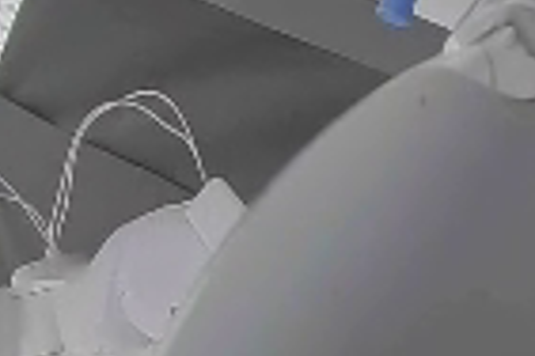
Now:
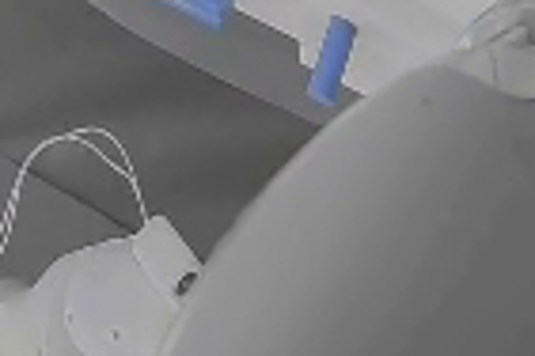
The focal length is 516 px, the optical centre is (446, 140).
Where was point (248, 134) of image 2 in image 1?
[315, 85]
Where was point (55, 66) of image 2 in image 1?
[113, 39]
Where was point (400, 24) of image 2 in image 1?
out of view
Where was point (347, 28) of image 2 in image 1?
out of view
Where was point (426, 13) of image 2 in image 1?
out of view
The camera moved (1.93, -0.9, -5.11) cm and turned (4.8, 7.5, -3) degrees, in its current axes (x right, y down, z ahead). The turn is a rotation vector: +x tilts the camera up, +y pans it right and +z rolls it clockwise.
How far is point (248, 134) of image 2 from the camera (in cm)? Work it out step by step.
In image 1: (315, 85)
Lens distortion: too large to triangulate
Depth by eye ≈ 122.1 cm
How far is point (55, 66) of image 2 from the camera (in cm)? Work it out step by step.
In image 1: (113, 39)
Lens distortion: too large to triangulate
Depth by eye ≈ 105.5 cm
